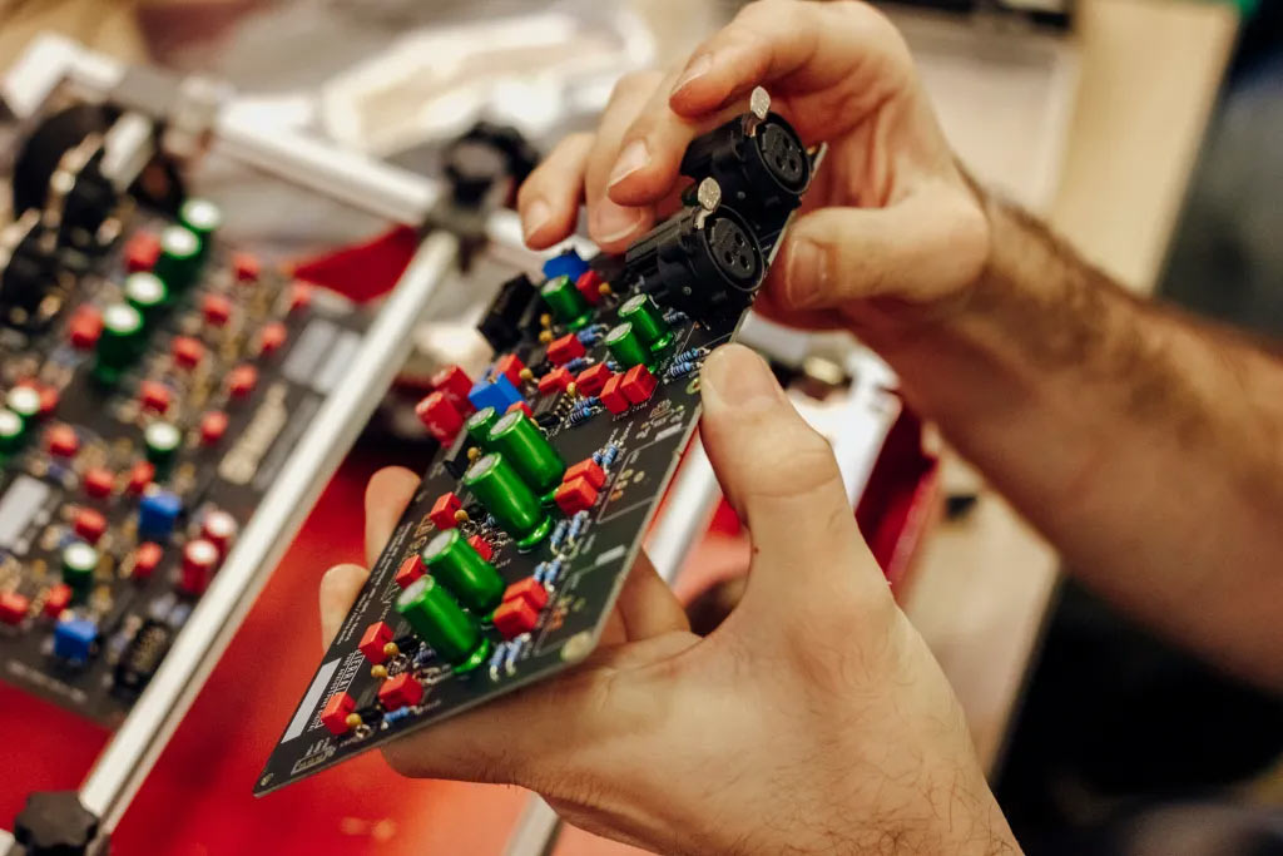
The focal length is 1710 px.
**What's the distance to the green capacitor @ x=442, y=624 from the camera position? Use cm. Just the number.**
44.2

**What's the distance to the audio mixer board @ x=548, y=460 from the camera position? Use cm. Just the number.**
47.1

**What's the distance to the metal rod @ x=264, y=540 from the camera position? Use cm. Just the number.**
59.0

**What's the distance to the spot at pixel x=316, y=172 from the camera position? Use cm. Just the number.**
71.6

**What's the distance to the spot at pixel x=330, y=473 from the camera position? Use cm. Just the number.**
61.7

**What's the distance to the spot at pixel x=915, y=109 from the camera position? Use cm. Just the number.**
62.6

